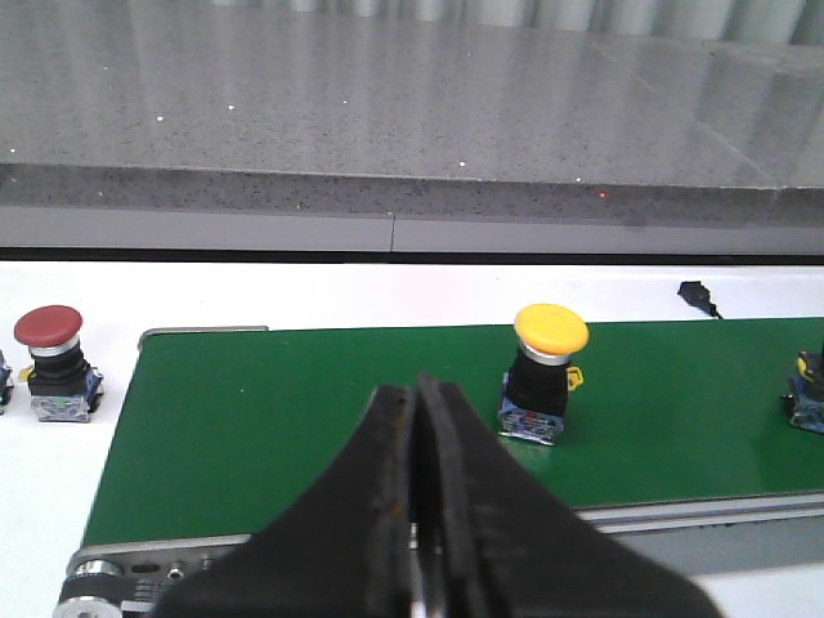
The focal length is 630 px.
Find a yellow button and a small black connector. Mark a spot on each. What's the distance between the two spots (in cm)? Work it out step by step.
Yellow button: at (550, 328), depth ≈ 33.5 cm
Small black connector: at (693, 292), depth ≈ 61.4 cm
Offset in the image plane ≈ 19.8 cm
Depth offset = 61.4 − 33.5 = 27.9 cm
Distance = √(offset in the image plane² + depth offset²) = √(19.8² + 27.9²) = 34.2 cm
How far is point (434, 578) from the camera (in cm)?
9.2
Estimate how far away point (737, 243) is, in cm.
67.4
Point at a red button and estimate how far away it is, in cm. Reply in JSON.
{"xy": [46, 327], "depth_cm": 39.5}
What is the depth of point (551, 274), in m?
0.632
